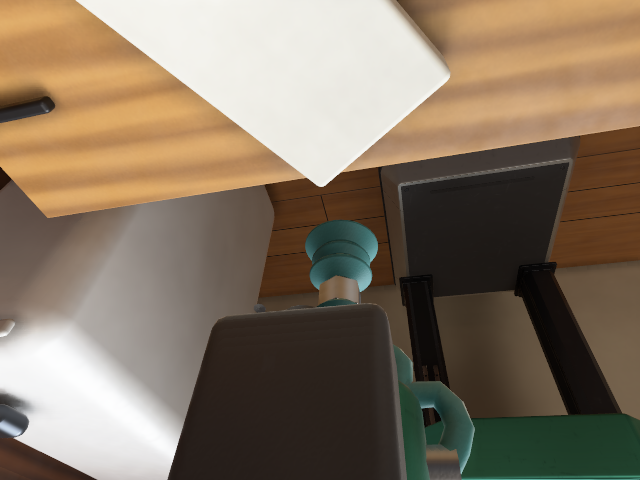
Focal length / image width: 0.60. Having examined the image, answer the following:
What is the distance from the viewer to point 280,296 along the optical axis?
1.73 m

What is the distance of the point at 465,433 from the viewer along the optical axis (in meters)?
0.08

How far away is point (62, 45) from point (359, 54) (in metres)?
0.23

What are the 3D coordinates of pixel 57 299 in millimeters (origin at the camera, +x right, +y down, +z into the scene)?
(-311, 70, 465)

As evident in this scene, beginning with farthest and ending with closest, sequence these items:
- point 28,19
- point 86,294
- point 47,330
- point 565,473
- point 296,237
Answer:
point 296,237, point 565,473, point 86,294, point 47,330, point 28,19

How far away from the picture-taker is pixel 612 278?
143.7 centimetres

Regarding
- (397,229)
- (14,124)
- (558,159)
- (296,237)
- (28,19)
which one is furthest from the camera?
(296,237)

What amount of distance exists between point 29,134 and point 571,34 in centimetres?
46.2

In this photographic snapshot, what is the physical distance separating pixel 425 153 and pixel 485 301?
4.205 ft

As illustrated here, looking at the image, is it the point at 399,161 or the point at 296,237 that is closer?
the point at 399,161

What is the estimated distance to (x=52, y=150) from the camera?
0.38 meters

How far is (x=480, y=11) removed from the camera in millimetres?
277

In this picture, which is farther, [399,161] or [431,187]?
[431,187]

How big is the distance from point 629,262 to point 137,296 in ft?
5.50

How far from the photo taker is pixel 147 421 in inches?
23.67

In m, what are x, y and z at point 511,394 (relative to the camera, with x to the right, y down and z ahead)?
(0.599, 0.483, 1.229)

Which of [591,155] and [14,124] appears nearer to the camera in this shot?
[14,124]

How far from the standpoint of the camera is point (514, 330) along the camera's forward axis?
4.517 feet

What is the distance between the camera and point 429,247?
112.5 centimetres

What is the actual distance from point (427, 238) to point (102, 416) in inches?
33.68

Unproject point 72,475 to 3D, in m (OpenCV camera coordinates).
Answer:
(-0.525, 0.499, 0.834)

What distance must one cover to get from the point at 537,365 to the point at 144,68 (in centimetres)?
138.9

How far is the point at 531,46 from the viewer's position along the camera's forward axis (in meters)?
0.29
